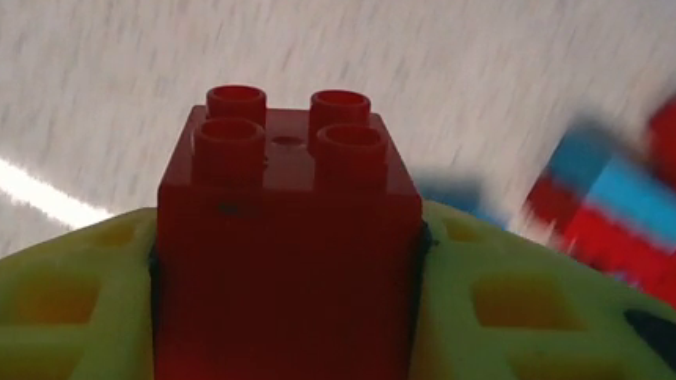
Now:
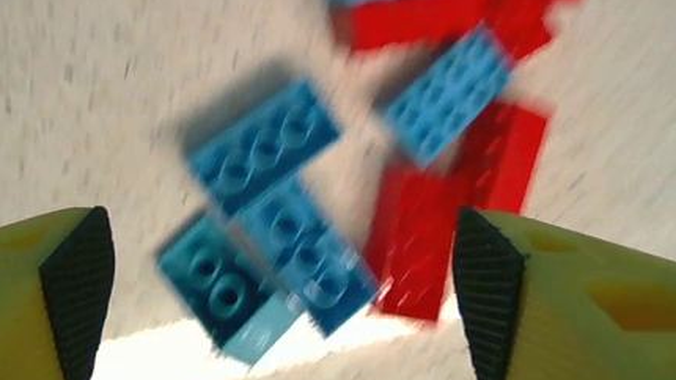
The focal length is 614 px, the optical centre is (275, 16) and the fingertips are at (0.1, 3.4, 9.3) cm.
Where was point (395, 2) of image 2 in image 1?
[612, 225]
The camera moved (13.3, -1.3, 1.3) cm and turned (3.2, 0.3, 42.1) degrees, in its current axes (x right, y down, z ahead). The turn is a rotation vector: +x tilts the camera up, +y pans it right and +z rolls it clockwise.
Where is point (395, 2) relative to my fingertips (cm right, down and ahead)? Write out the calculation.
In image 1: (612, 225)
Lens distortion: small
Without the rotation = (612, 225) rotated by (-3.2, -0.3, -42.1) degrees = (676, -23)
Parallax in x = 676 − 395 = 281 px
Pixels from centre = 676 − 275 = 401 px
Depth = (focal length × move right − pixels from centre × move ahead) / parallax = (614 × 13.3 − 401 × 1.3) / 281 = (8166.2 − 521.3) / 281 = 7644.9 / 281 = 27.2 cm
Right of the camera = (x − centre x) × depth / focal length = (395 − 275) × 27.2 / 614 = 5.3 cm
Down from the camera = (y − centre y) × depth / focal length = (2 − 16) × 27.2 / 614 = -0.6 cm
From the fingertips = (right, down, depth) − fingertips = (5.3, -0.6, 27.2) − (0.1, 3.4, 9.3) = (5.2, -4.0, 17.9) cm
Between the fingers? no
